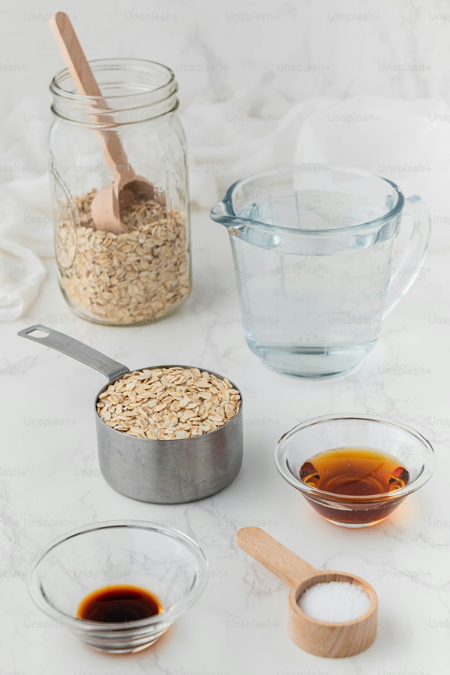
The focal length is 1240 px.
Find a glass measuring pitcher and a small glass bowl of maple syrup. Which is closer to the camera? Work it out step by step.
Glass measuring pitcher: pixel (320, 262), depth: about 75.7 cm
Small glass bowl of maple syrup: pixel (119, 582), depth: about 63.6 cm
Depths: 63.6 < 75.7
Closer to the camera: small glass bowl of maple syrup
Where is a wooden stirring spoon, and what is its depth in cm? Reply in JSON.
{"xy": [106, 141], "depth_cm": 82.8}
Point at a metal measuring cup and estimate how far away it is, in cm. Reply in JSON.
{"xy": [153, 456], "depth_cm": 67.5}
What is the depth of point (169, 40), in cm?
108.2
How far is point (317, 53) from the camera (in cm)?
109.9
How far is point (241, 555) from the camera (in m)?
0.66
